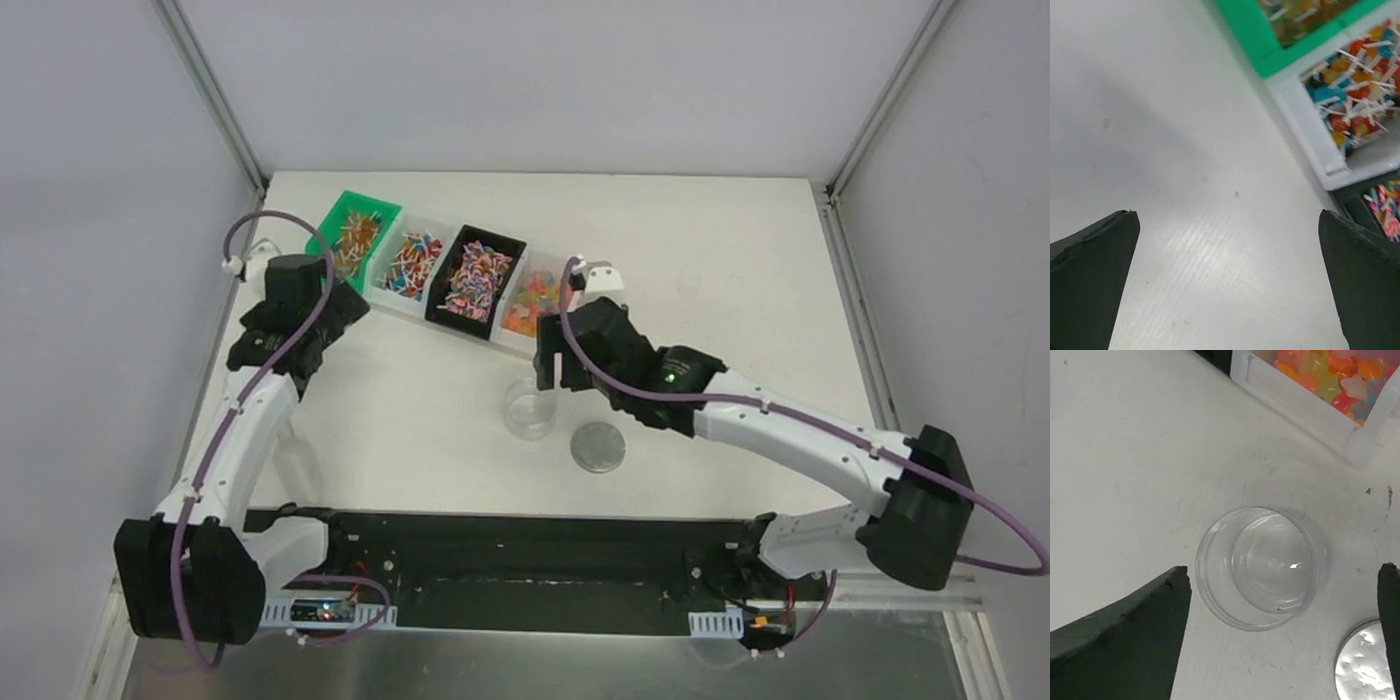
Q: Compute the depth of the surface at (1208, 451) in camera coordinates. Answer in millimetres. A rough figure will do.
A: Roughly 347 mm
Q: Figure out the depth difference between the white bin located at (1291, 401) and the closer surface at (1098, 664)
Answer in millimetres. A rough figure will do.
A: Roughly 202 mm
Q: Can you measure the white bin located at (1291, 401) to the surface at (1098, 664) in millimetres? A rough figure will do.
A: Roughly 244 mm
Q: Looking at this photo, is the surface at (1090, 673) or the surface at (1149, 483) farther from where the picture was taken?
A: The surface at (1149, 483)
